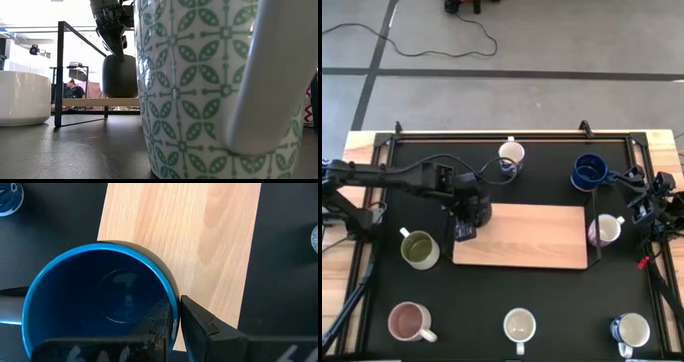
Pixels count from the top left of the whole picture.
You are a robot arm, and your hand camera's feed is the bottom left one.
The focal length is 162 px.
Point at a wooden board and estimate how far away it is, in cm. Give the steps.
Position in the image: (199, 242)
Endpoints: (98, 231), (249, 255)
Span in pixels = √((249 - 98)² + (255 - 231)²) = 153 px
Actual span ≈ 18.8 cm
Depth = focal length × actual span / span in pixels = 162 × 18.8 / 153 = 19.9 cm
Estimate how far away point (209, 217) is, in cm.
19.7
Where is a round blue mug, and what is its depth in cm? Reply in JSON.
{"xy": [99, 304], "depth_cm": 14.3}
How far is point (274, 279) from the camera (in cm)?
26.4
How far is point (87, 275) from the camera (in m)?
0.132
